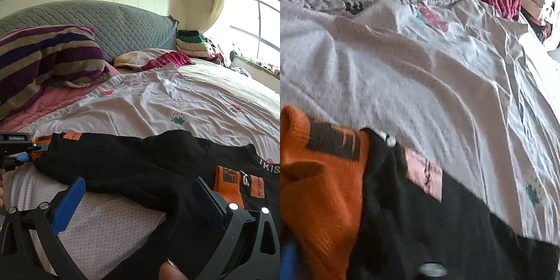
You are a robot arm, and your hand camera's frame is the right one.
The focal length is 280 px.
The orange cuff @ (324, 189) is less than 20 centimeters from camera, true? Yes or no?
Yes.

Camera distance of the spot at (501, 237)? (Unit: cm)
24.5 centimeters.

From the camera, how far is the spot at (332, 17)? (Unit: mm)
191 millimeters.

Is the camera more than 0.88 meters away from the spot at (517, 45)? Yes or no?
No.

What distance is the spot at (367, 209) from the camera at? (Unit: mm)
122 millimeters.

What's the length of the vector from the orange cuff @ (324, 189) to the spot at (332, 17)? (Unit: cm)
14.8 centimeters.

